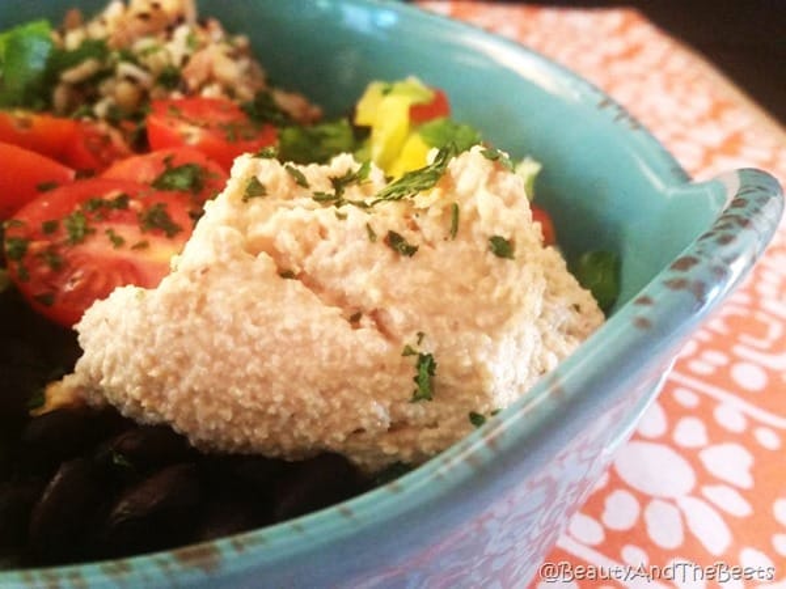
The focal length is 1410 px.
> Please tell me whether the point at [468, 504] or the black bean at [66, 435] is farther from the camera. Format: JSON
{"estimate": "black bean at [66, 435]"}
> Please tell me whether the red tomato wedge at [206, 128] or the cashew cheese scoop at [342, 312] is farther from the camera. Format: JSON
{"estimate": "red tomato wedge"}
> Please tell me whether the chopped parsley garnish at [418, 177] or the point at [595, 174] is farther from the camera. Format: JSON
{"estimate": "point at [595, 174]"}
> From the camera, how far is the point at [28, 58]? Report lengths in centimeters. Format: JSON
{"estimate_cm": 24.1}
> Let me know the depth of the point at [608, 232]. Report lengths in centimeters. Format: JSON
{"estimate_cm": 21.4}
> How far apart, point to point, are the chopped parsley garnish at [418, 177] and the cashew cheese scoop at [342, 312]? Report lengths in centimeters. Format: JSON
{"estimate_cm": 2.1}
